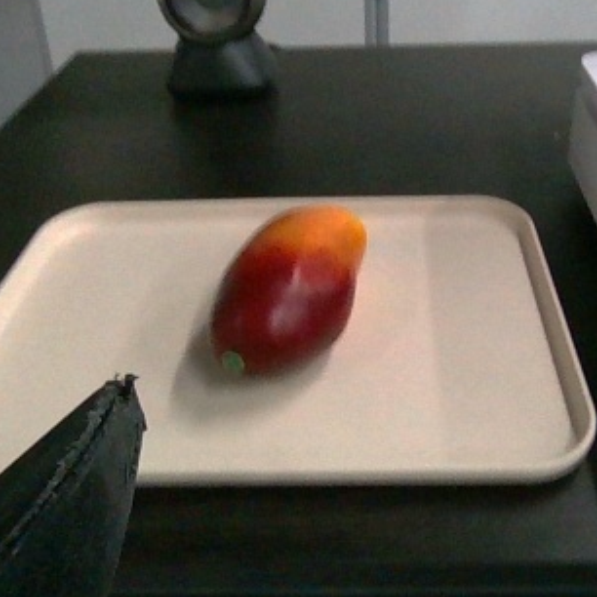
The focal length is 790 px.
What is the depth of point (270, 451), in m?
0.34
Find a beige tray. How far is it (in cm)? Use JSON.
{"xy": [451, 379], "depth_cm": 37.9}
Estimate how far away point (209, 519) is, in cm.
31.8
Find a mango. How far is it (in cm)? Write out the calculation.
Pixel: (281, 309)
Edge pixels: (224, 275), (352, 304)
Span in the image = sqrt((352 - 224)**2 + (304 - 275)**2) = 131 px
Real span ~ 6.3 cm
Distance = focal length * real span / span in the image = 790 * 6.3 / 131 = 38.0 cm
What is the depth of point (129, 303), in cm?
43.8
